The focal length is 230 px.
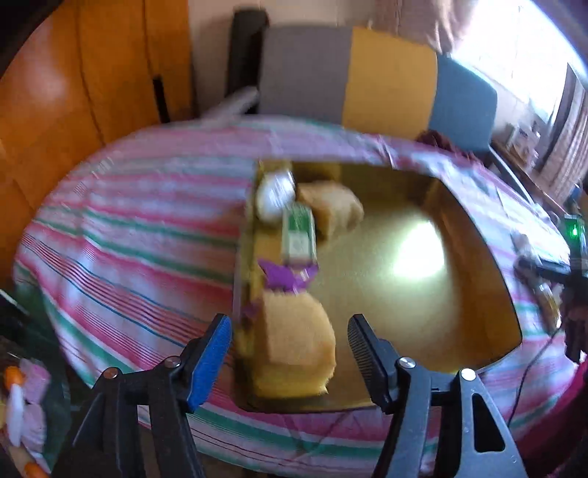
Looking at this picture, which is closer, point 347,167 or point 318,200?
point 318,200

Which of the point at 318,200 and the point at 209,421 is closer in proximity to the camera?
the point at 209,421

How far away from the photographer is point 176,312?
0.202m

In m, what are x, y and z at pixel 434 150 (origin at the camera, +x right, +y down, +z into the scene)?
(0.386, -0.281, 0.459)

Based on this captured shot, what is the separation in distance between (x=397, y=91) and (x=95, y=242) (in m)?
1.074

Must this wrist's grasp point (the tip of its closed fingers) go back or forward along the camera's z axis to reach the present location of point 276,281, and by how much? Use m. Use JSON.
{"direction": "forward", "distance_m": 0.052}

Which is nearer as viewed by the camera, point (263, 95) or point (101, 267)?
point (101, 267)

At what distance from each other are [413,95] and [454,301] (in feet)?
2.983

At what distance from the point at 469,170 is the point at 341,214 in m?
0.474

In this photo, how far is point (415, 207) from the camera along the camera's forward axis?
0.986 ft

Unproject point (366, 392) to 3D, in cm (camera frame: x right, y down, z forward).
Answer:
(6.7, 11.6, 16.1)

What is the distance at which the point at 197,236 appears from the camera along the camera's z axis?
10.34 inches

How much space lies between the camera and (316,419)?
14.7cm

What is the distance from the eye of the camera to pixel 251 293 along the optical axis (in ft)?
0.682

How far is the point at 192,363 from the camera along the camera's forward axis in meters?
0.075

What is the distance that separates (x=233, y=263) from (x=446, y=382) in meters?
0.220

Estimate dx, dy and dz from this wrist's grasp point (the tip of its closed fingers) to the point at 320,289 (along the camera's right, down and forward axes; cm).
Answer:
(3.1, -0.2, 9.0)

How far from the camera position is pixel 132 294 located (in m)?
0.209

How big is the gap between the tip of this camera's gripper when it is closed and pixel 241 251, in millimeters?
76

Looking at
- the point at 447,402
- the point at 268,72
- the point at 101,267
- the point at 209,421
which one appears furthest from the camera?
the point at 268,72

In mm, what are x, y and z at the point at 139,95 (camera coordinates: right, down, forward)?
(-658, -711, 638)

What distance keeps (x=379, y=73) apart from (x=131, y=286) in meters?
1.041

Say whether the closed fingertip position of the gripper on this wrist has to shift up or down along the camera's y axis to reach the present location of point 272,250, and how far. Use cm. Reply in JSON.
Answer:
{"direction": "up", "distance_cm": 4.2}

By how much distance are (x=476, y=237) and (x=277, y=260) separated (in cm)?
25.2

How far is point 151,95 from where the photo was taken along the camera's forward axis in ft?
2.324

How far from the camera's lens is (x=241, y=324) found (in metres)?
0.148

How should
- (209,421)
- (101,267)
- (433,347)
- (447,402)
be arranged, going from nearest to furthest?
(447,402) → (209,421) → (433,347) → (101,267)
